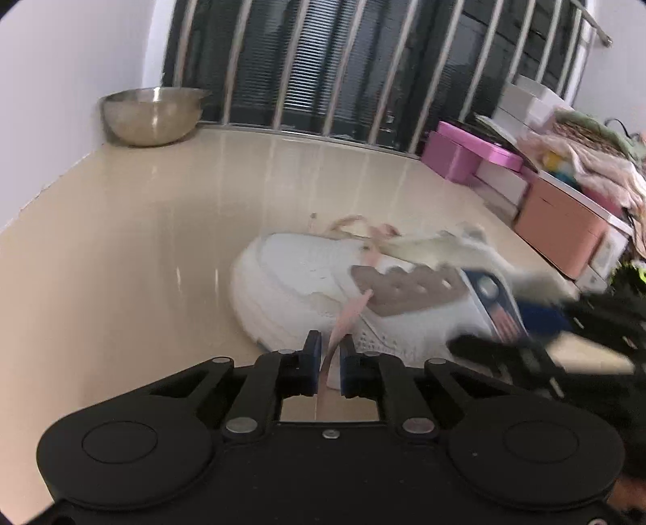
[request] What's the distance to the spot at x=561, y=220 from the camera position?
[reply] 15.7in
[request] the depth at the spot at x=365, y=381?
[reply] 3.7in
[request] please estimate depth for the spot at x=322, y=203
[reply] 14.9in
[request] In terms of distance from the camera, by what margin does the spot at x=344, y=87 exceed the spot at x=486, y=411?
[reply] 22.6in
